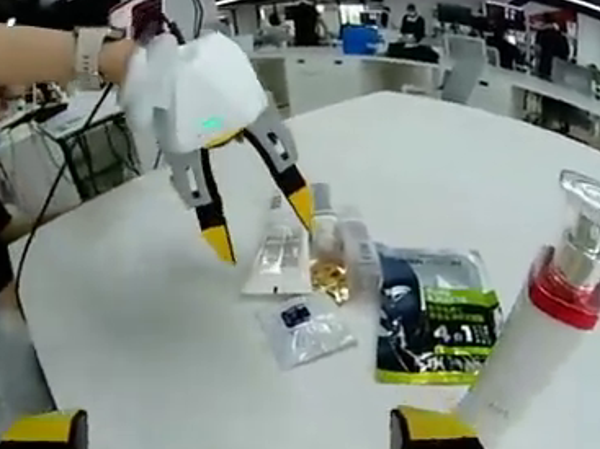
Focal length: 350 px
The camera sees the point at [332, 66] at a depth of 100.5in.
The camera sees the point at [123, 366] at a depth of 9.2in.
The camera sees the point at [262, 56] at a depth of 124.1in.
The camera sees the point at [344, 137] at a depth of 26.5in.
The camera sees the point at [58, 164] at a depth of 56.5in.
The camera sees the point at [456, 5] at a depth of 165.8in.
